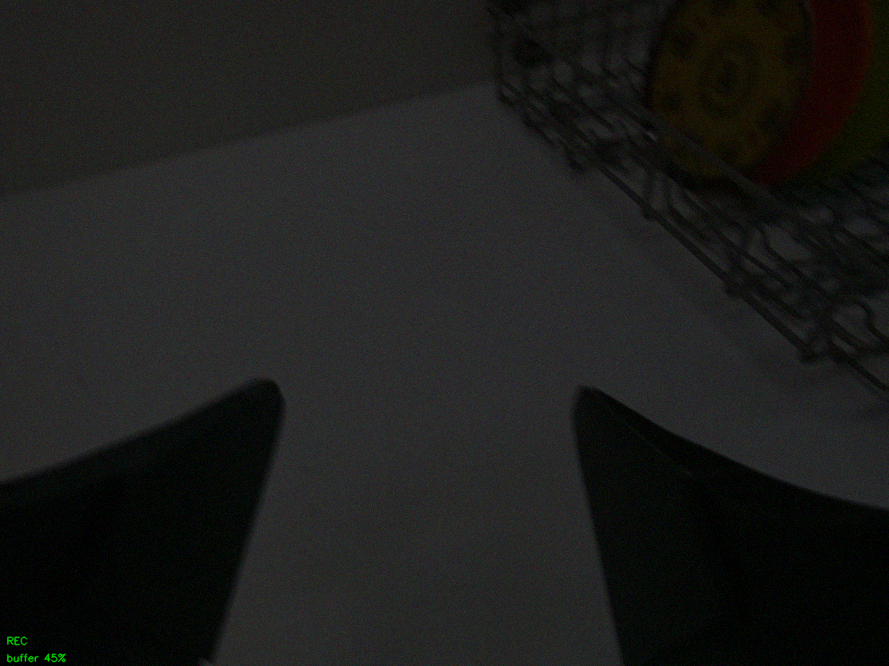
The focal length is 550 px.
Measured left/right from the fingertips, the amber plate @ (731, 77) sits 209 mm right.
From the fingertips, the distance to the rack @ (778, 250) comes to 327 mm.
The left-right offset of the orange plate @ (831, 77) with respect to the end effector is 245 mm right.
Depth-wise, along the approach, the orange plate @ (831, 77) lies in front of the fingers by 260 mm.
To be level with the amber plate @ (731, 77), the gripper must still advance 310 mm.
